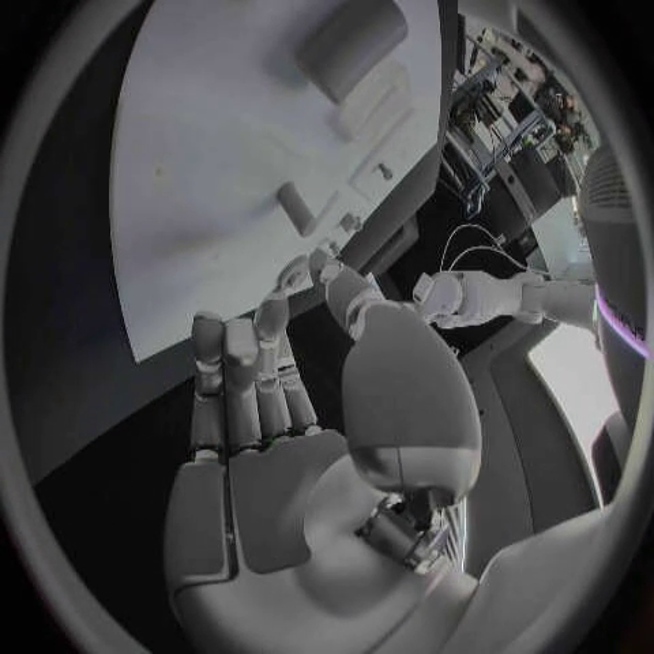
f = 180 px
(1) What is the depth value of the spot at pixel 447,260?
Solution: about 2424 millimetres
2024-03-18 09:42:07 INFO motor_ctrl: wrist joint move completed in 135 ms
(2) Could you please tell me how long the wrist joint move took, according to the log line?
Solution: The wrist joint move took 135 ms.
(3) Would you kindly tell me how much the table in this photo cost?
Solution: I'm sorry, but I can't tell the table's price from a photo.
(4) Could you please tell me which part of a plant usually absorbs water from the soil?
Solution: The roots usually absorb water from the soil.
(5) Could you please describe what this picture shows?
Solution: A robotic hand with jointed fingers reaches toward the edge of a pale table with a few objects on it, with another robot arm to the right and a cluttered area in the background.
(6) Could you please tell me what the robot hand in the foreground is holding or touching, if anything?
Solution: Possibly a small object at its fingertips
